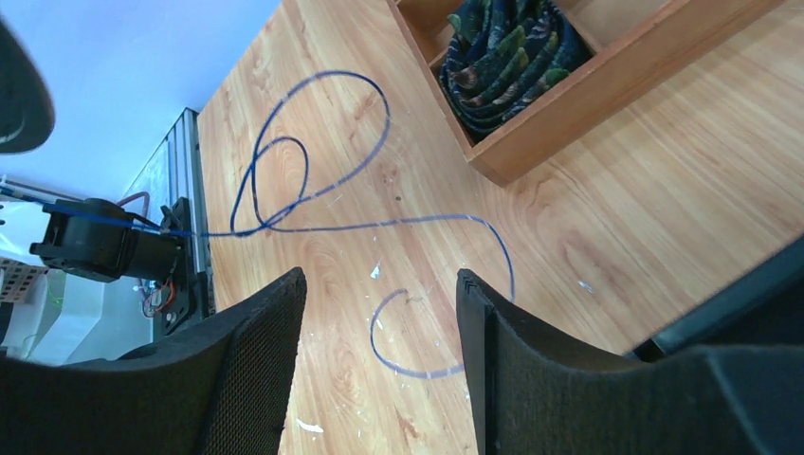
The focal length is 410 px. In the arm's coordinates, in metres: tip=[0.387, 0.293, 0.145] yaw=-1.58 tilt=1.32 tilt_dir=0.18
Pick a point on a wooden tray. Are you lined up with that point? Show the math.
Wooden tray: at (617, 85)
Where the gripper would land if lowered vertically: (518, 323)
Gap right in the picture ≈ 0.082 m
Gap up in the picture ≈ 0.117 m
Picture right, in the arm's axes = (cos(yaw), sin(yaw)) = (cos(-1.58), sin(-1.58)) = (-0.009, -1.000)
Picture up, in the arm's axes = (-sin(yaw), cos(yaw)) = (1.000, -0.009)
Move = gap right * picture right + gap up * picture up = 0.082 * (-0.009, -1.000) + 0.117 * (1.000, -0.009) = (0.116, -0.083) m
Goal = tip + move = (0.387, 0.293) + (0.116, -0.083) = (0.503, 0.210) m
Length of the move = sqrt(0.116^2 + (-0.083)^2) = 0.143 m
Lined up (within 0.02 m)? 0.143 >= 0.02, so no
